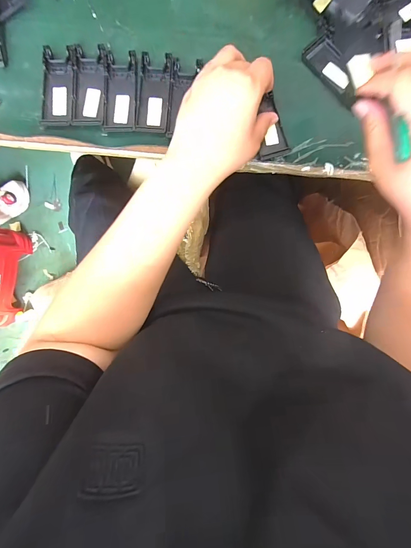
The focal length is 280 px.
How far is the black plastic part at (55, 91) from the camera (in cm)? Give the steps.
Endpoints: (48, 45), (46, 126)
Actual span ≈ 10.0 cm
Span in the image = √((48 - 46)² + (126 - 45)²) = 81 px
Distance from the camera = focal length · actual span / span in the image = 280 · 10.0 / 81 = 34.6 cm
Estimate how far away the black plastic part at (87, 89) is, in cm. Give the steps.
Endpoints: (98, 45), (95, 125)
Actual span ≈ 9.9 cm
Span in the image = √((98 - 95)² + (125 - 45)²) = 80 px
Distance from the camera = focal length · actual span / span in the image = 280 · 9.9 / 80 = 34.6 cm
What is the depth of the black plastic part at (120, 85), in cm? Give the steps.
Endpoints: (129, 51), (126, 130)
Actual span ≈ 9.8 cm
Span in the image = √((129 - 126)² + (130 - 51)²) = 79 px
Distance from the camera = focal length · actual span / span in the image = 280 · 9.8 / 79 = 34.7 cm
